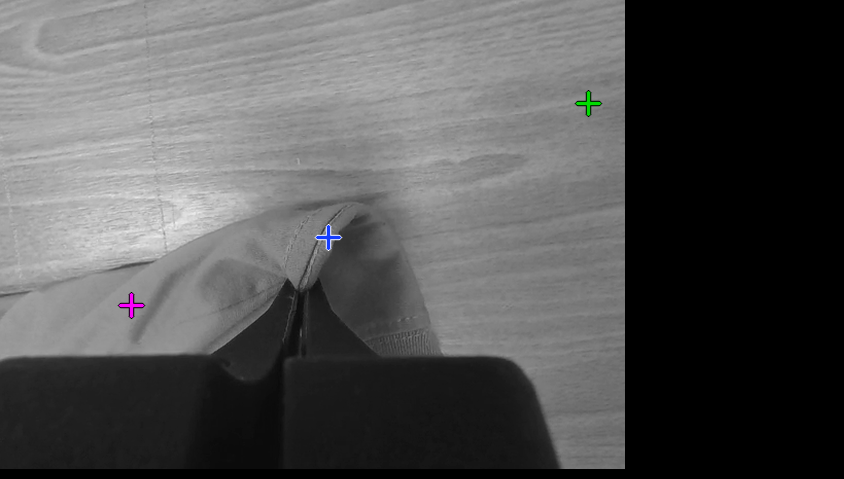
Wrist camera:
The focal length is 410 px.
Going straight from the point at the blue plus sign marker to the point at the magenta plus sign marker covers 8.8 cm.
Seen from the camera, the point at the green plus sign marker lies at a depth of 14.4 cm.
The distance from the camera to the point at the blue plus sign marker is 13.8 cm.
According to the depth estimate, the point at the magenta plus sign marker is 16.4 cm from the camera.
